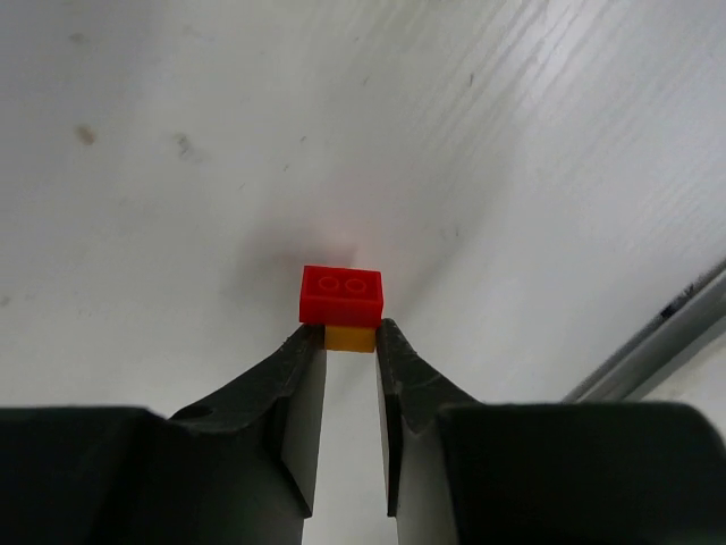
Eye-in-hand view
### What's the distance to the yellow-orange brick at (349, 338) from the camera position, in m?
0.135

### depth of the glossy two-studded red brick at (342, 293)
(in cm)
13.1

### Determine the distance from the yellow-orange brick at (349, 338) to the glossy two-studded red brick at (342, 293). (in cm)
1.5

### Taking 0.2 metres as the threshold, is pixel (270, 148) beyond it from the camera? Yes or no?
no

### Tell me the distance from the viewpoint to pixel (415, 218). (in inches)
5.7

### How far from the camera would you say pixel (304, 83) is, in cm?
12.1

